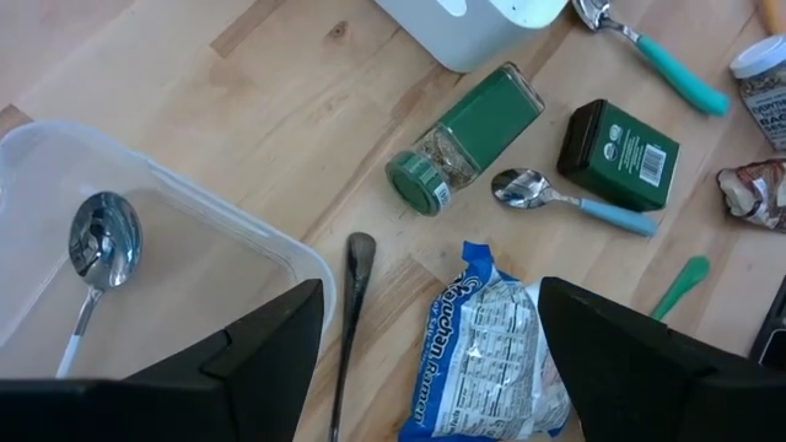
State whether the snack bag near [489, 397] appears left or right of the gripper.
Right.
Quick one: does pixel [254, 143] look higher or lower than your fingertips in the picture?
Higher.
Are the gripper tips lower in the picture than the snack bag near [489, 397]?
No.
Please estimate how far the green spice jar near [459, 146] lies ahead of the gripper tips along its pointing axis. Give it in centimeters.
Approx. 14.4 centimeters.
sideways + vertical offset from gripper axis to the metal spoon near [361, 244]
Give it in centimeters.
Left 3.3 centimeters, then down 4.5 centimeters.
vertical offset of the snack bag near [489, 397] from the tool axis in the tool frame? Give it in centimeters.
Down 11.8 centimeters.
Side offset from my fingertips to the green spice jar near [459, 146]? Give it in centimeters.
Right 2.7 centimeters.
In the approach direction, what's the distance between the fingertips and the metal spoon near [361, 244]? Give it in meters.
Approx. 0.141 meters.
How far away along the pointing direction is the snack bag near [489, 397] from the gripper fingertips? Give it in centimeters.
Approx. 8.6 centimeters.
